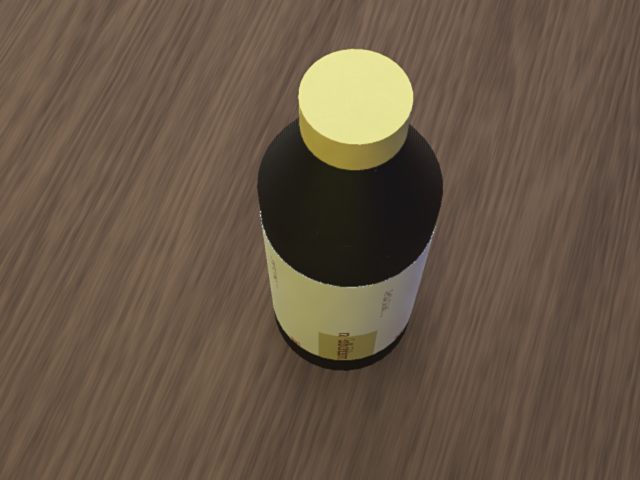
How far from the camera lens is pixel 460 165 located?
0.389 m

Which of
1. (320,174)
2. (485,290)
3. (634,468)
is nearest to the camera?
(320,174)

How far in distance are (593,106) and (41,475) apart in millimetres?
295

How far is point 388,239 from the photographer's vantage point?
0.811ft

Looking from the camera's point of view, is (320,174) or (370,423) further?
(370,423)

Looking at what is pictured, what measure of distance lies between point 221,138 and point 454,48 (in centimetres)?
12.4

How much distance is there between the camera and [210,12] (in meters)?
0.427

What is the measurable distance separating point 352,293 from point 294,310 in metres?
0.039

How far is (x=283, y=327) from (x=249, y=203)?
0.229ft

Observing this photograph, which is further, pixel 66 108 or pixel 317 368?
pixel 66 108

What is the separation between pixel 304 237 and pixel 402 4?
8.72 inches

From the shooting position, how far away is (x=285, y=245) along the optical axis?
25.6 cm

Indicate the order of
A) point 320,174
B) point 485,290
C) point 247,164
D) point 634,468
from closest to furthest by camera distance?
point 320,174 < point 634,468 < point 485,290 < point 247,164

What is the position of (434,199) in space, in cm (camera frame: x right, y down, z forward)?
(3.5, -1.2, 25.6)

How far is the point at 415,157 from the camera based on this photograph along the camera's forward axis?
244mm

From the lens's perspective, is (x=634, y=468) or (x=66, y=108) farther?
(x=66, y=108)

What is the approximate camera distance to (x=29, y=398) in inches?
13.49

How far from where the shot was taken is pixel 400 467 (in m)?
0.331

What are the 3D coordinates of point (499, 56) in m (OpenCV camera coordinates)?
(0.088, -0.090, 0.416)

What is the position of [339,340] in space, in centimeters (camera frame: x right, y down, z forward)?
(0.7, 3.7, 31.2)

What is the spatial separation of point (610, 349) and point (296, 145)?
0.603 ft

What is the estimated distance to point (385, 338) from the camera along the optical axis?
0.324m

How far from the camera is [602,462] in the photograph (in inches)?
13.06
